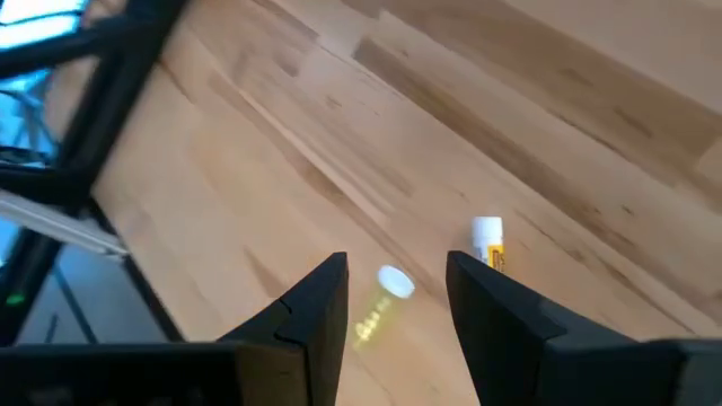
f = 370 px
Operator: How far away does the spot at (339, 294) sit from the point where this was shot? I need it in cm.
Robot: The spot at (339, 294) sits about 8.3 cm away.
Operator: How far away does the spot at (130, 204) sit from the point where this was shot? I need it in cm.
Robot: The spot at (130, 204) sits about 41.8 cm away.
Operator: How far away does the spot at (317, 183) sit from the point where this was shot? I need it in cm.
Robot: The spot at (317, 183) sits about 30.3 cm away.
